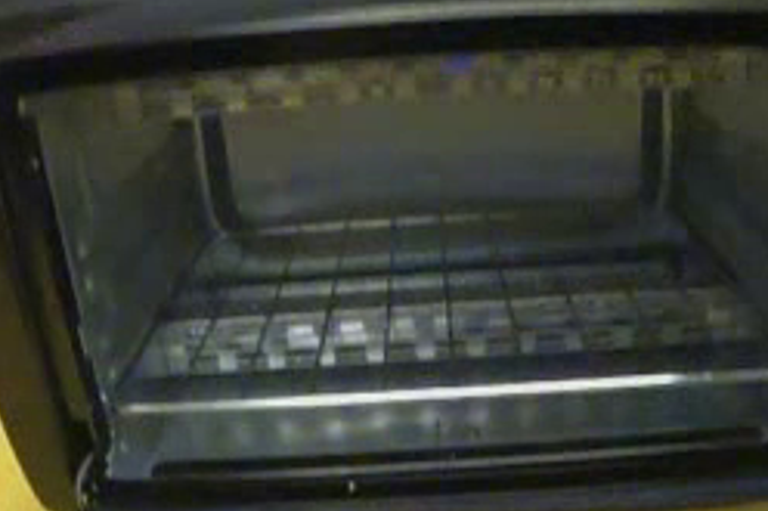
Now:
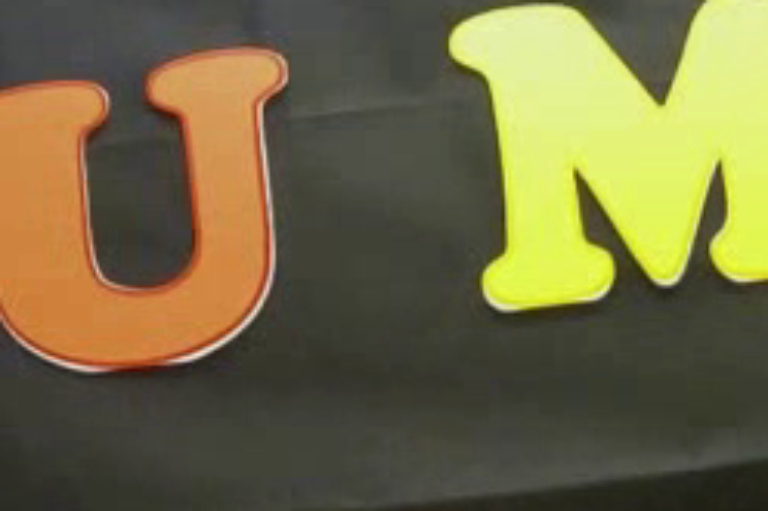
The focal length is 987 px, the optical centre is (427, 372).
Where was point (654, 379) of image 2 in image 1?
out of view
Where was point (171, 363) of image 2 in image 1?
out of view
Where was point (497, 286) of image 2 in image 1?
out of view
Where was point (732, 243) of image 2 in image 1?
out of view
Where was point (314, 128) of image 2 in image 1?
out of view
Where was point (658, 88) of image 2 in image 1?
out of view
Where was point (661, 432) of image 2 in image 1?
out of view
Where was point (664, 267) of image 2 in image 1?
out of view
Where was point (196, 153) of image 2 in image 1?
out of view
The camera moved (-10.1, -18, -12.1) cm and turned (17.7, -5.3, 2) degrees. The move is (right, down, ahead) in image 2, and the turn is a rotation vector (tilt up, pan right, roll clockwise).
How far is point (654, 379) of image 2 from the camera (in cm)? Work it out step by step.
In image 1: out of view, so can't triangulate
Depth by eye ≈ 77.4 cm
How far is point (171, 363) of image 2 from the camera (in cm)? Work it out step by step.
In image 1: out of view, so can't triangulate
Depth by eye ≈ 78.5 cm
